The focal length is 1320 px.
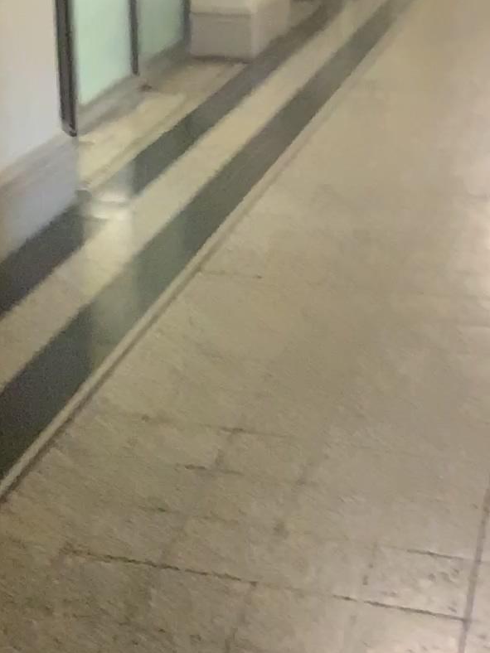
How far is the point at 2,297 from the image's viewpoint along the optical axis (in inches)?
156

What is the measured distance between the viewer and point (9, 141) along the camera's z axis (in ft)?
14.2

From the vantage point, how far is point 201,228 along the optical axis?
4.51m

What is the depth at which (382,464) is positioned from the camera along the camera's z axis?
3.04 meters

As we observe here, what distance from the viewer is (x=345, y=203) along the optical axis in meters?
4.74

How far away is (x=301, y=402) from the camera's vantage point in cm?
332

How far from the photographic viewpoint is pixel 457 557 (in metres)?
2.70

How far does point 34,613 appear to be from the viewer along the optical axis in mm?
2509

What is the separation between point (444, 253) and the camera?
4277 millimetres
